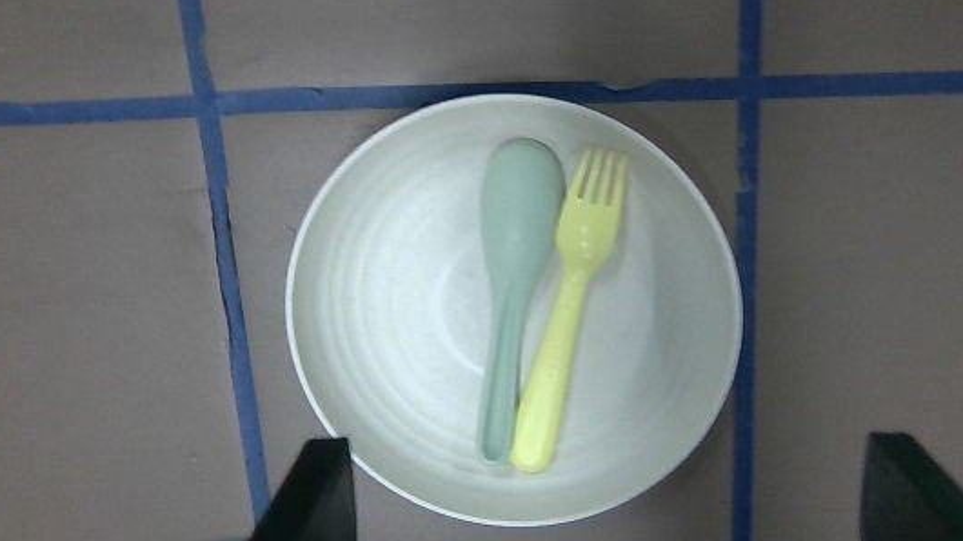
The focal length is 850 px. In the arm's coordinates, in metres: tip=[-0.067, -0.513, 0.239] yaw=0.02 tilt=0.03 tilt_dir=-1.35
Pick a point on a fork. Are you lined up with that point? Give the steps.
Fork: pixel (585, 233)
Where the gripper would land: (579, 222)
Gap right in the image ≈ 0.003 m
Gap up in the image ≈ -0.005 m
Image right, in the arm's axes = (cos(yaw), sin(yaw)) = (cos(0.02), sin(0.02)) = (1.000, 0.020)
Image up, in the arm's axes = (-sin(yaw), cos(yaw)) = (-0.020, 1.000)
Move = gap right × image right + gap up × image up = 0.003 × (1.000, 0.020) + (-0.005) × (-0.020, 1.000) = (0.003, -0.005) m
Goal = tip + move = (-0.067, -0.513) + (0.003, -0.005) = (-0.064, -0.518) m
Length of the move = √(0.003² + (-0.005)²) = 0.006 m
Lined up (within 0.02 m)? 0.006 < 0.02, so yes
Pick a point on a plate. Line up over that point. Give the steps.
Plate: pixel (387, 293)
Where the gripper would land: (579, 222)
Gap right in the image ≈ -0.088 m
Gap up in the image ≈ -0.035 m
Image right, in the arm's axes = (cos(yaw), sin(yaw)) = (cos(0.02), sin(0.02)) = (1.000, 0.020)
Image up, in the arm's axes = (-sin(yaw), cos(yaw)) = (-0.020, 1.000)
Move = gap right × image right + gap up × image up = -0.088 × (1.000, 0.020) + (-0.035) × (-0.020, 1.000) = (-0.087, -0.037) m
Goal = tip + move = (-0.067, -0.513) + (-0.087, -0.037) = (-0.154, -0.550) m
Length of the move = √((-0.087)² + (-0.037)²) = 0.095 m
Already lined up (within 0.02 m)? 0.095 ≥ 0.02, so no
